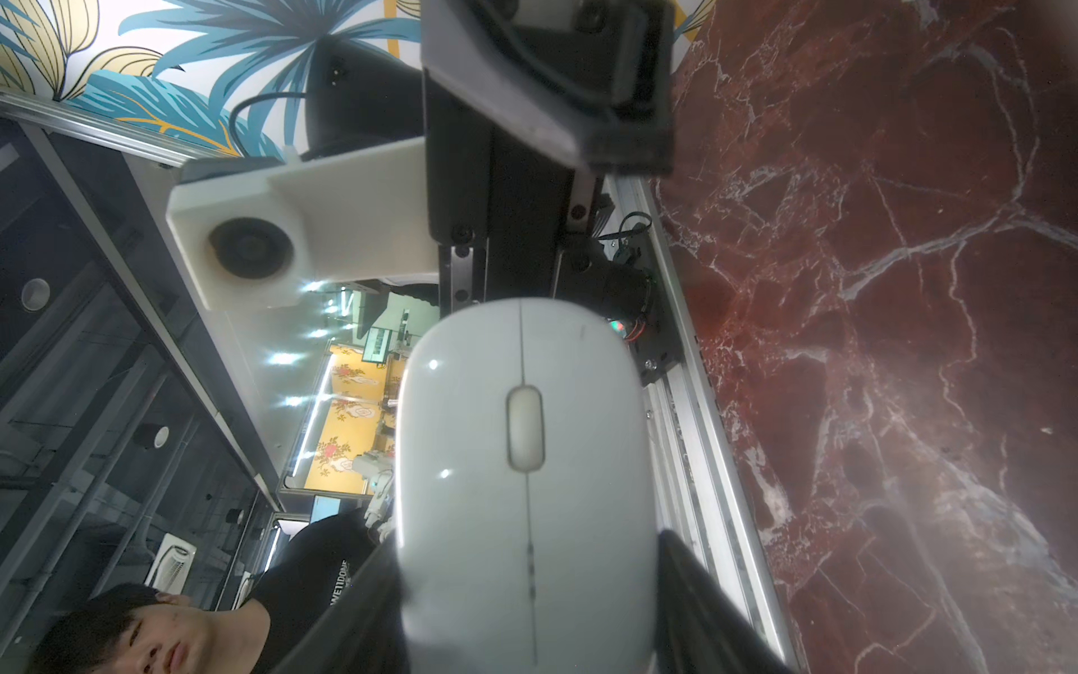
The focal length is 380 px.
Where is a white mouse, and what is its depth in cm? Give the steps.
Position in the image: (529, 532)
Edge pixels: (396, 486), (652, 486)
Apparent size = 652 - 396 = 256 px
True size ≈ 5.1 cm
Depth = focal length × true size / apparent size = 380 × 5.1 / 256 = 7.6 cm
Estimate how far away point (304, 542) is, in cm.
73.4
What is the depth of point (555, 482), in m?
0.07
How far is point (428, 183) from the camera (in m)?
0.12
